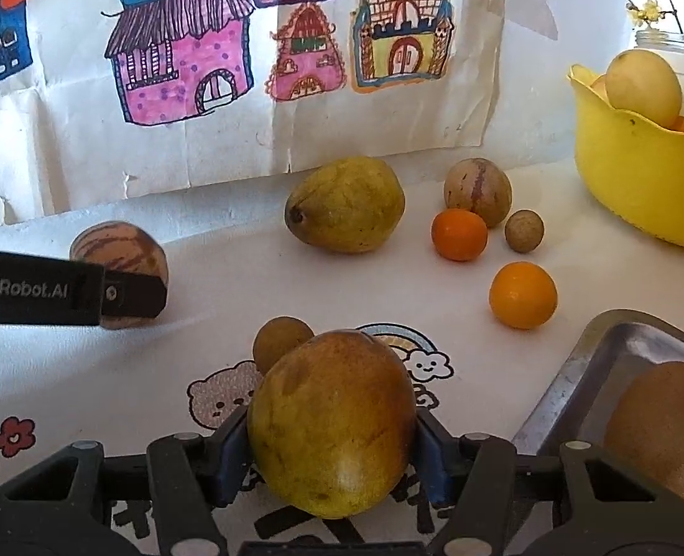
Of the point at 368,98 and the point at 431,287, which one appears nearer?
the point at 431,287

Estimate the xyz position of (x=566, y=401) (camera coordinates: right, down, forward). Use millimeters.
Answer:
(94, 50, 174)

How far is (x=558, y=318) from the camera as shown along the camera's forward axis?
0.236 meters

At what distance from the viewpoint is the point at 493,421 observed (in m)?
0.181

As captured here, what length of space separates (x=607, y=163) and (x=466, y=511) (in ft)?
1.083

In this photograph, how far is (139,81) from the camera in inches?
8.48

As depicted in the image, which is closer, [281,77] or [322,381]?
[322,381]

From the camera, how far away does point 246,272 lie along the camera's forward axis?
0.255m

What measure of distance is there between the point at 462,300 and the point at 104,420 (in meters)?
0.187

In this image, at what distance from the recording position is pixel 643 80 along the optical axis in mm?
239

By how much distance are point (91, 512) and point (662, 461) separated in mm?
167

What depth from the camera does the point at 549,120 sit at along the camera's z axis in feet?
1.289

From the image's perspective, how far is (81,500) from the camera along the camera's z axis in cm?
6.2

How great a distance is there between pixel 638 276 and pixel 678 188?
0.237ft

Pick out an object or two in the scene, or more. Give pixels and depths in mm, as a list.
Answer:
- brown fruit (670, 433): 126 mm
- metal tray (595, 368): 194 mm
- green mango (346, 213): 245 mm
- yellow bowl (657, 194): 278 mm
- yellow-brown mango (332, 430): 108 mm

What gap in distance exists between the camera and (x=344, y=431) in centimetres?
10.9

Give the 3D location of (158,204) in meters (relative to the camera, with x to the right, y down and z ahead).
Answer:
(-0.108, -0.044, 0.260)

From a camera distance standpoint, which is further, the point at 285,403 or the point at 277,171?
the point at 277,171
